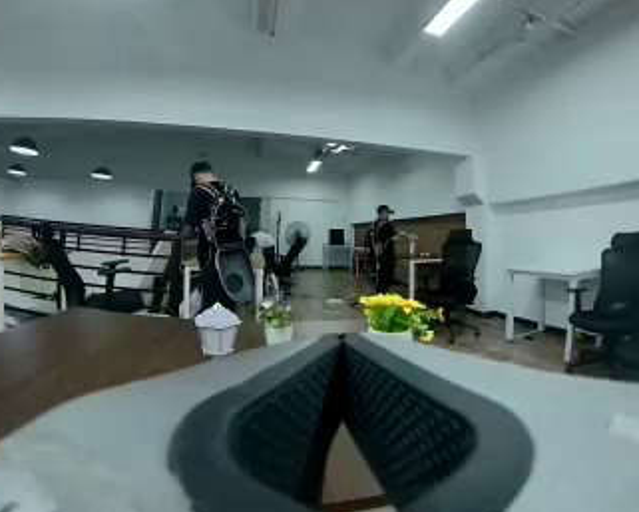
front-most of the point at 478,168, the point at 112,176:
point at 478,168
estimated depth of the point at 564,144 (m):
2.2
less depth (the point at 405,259 vs the point at 510,299):
point at 510,299
the point at 405,259 → the point at 468,238 length (m):
1.6
the point at 510,299 to the point at 478,168 straight line (m):
1.6
depth order the point at 419,34 vs the point at 468,238 - farther:
point at 468,238
